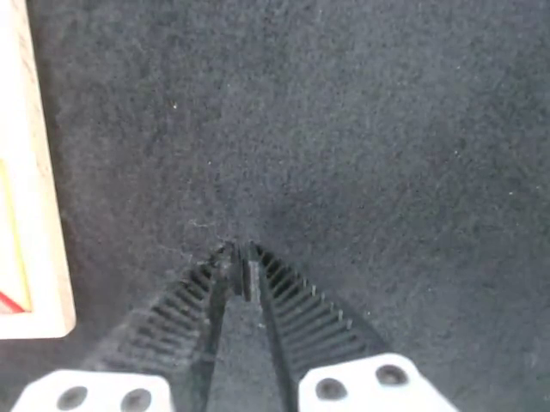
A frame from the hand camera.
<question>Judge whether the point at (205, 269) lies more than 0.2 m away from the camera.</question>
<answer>No</answer>
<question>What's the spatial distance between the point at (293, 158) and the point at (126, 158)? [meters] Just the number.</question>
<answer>0.058</answer>
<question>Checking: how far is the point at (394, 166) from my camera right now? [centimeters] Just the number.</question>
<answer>13.7</answer>
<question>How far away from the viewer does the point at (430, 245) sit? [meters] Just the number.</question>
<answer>0.144</answer>
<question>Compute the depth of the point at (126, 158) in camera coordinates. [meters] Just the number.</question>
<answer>0.136</answer>
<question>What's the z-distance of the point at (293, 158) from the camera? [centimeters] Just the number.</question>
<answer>13.7</answer>
